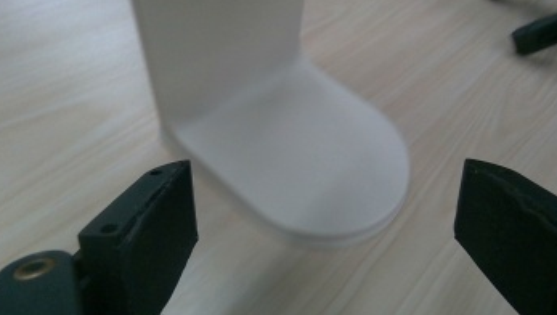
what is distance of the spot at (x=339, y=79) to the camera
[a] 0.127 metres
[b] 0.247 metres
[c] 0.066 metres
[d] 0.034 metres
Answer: b
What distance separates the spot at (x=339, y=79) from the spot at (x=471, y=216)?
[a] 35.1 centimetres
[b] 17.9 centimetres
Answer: b
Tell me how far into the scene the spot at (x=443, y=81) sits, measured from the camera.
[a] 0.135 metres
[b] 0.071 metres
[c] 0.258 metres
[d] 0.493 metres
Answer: c
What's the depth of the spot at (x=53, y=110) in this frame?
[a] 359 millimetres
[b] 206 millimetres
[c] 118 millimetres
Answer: b
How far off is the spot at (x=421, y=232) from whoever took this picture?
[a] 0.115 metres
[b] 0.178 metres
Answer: b
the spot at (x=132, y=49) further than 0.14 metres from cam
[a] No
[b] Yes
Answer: b
